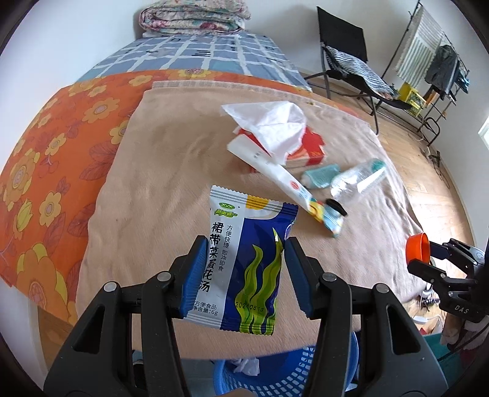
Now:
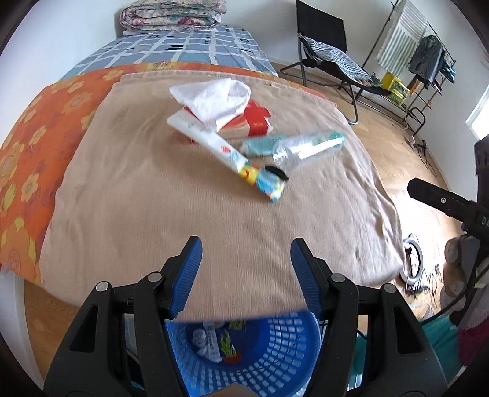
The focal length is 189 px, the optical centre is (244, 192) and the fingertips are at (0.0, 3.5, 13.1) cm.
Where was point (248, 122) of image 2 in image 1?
[307, 151]
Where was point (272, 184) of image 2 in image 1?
[335, 220]
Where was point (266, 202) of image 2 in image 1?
[328, 238]
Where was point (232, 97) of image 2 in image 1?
[292, 123]
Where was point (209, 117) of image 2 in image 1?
[274, 147]
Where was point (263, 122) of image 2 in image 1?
[319, 151]
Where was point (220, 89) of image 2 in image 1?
[280, 114]
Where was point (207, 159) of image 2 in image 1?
[271, 192]
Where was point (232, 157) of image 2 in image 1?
[302, 193]
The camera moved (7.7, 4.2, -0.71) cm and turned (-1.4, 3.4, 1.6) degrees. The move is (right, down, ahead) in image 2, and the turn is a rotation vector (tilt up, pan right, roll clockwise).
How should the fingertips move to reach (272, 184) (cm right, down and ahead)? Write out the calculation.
Same point in image 1: (335, 220)
Lens distortion: too large to triangulate
Estimated depth ≈ 26.3 cm
Right of the camera = (x - centre x) * depth / focal length = (272 - 244) * 26.3 / 189 = 3.9 cm
Down from the camera = (y - centre y) * depth / focal length = (184 - 192) * 26.3 / 189 = -1.1 cm
Offset = (right, down, depth) - fingertips = (3.9, -1.1, 26.3) - (0.0, 3.5, 13.1) = (3.9, -4.6, 13.2) cm
Between the fingers? no
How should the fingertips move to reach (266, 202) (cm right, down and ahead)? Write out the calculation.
Same point in image 1: (328, 238)
Lens distortion: too large to triangulate
Estimated depth ≈ 26.1 cm
Right of the camera = (x - centre x) * depth / focal length = (266 - 244) * 26.1 / 189 = 3.0 cm
Down from the camera = (y - centre y) * depth / focal length = (202 - 192) * 26.1 / 189 = 1.4 cm
Offset = (right, down, depth) - fingertips = (3.0, 1.4, 26.1) - (0.0, 3.5, 13.1) = (3.0, -2.1, 13.0) cm
Between the fingers? no
